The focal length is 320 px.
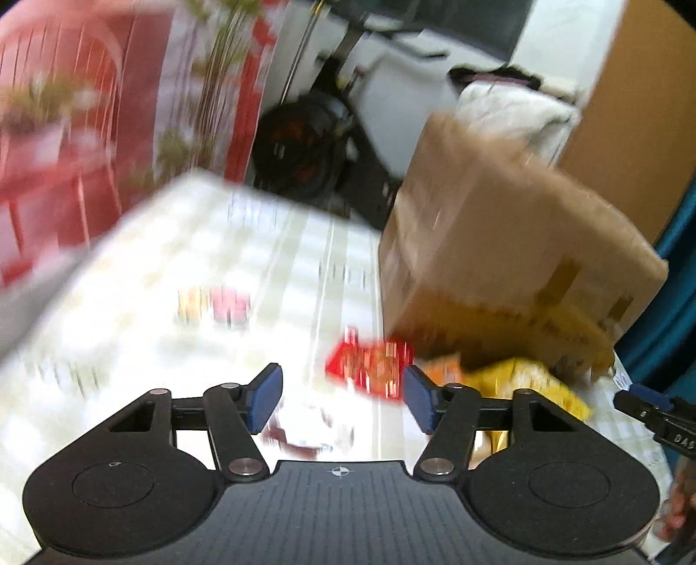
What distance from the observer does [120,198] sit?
673mm

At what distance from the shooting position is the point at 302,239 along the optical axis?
0.439 meters

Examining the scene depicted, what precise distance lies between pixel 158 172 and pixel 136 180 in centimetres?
7.2

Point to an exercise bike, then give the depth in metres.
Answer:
[305, 148], 1.143 metres

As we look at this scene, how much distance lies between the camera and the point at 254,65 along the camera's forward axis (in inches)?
29.92

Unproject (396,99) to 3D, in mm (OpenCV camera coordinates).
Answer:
(212, -813, 1177)

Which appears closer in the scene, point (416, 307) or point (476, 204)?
point (476, 204)

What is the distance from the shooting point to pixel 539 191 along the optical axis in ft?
0.661

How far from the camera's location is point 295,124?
110.9 centimetres

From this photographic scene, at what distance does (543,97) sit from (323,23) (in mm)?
992

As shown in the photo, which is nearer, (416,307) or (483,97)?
(416,307)

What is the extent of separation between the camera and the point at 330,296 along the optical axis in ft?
1.202

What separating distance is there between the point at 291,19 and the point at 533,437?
1.582 metres

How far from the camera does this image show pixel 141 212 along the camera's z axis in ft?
1.216

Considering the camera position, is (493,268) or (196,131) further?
(196,131)

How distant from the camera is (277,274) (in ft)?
1.200

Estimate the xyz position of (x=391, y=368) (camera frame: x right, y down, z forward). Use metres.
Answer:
(0.044, 0.075, 0.308)

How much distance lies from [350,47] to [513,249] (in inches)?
43.01
